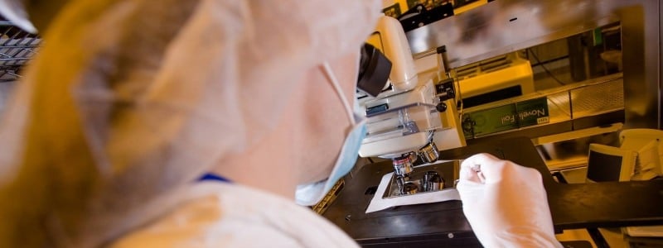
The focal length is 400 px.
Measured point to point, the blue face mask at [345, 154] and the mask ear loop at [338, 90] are 8.6 cm apart.
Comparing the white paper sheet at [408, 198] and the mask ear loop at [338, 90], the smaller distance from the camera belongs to the mask ear loop.
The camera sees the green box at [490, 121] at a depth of 128.8 cm.
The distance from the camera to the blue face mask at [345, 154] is 47.6 cm.
